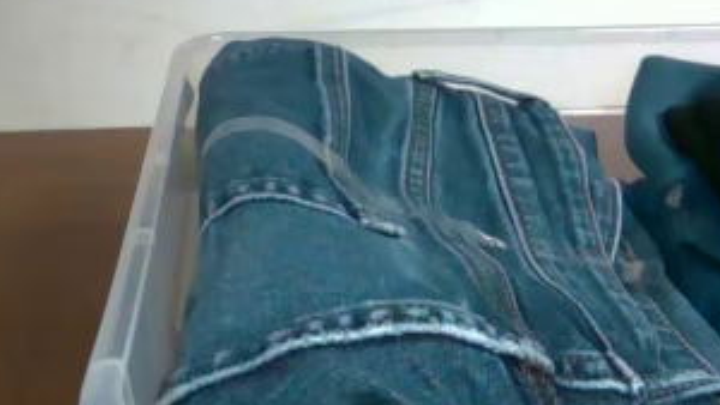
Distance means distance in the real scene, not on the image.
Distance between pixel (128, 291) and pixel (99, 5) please about 434 mm
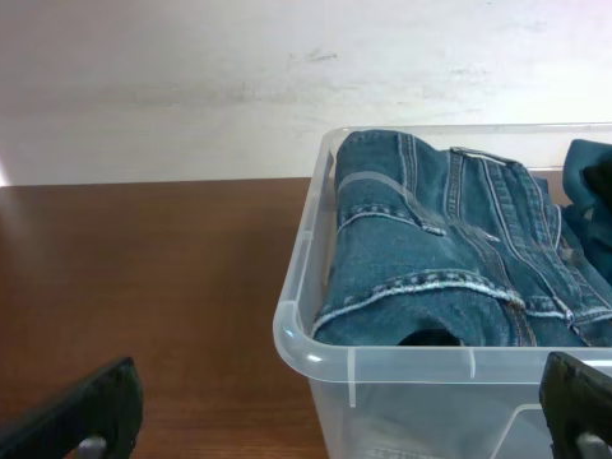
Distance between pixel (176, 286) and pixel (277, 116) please about 291 mm
